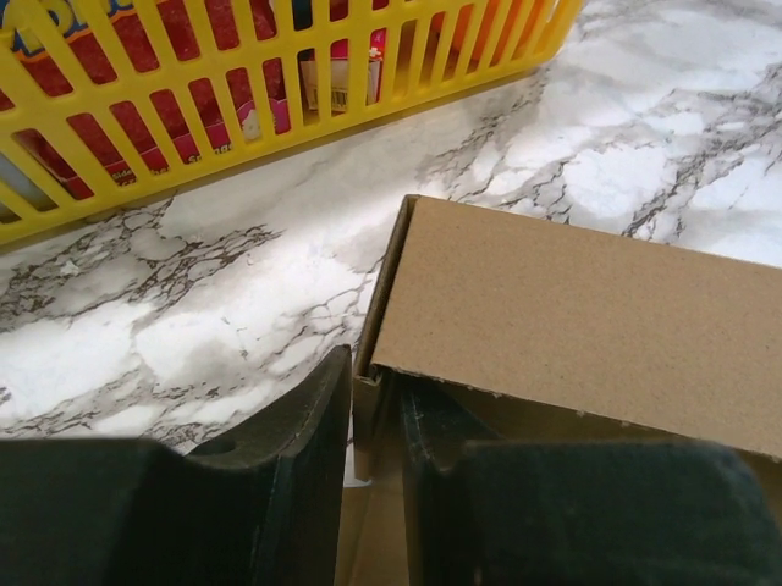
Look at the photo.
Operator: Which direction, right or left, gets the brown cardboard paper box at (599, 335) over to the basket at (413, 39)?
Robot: left
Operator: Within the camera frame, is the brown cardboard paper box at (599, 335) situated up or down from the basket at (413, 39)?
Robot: down
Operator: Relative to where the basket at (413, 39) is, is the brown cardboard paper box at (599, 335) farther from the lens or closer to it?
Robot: closer
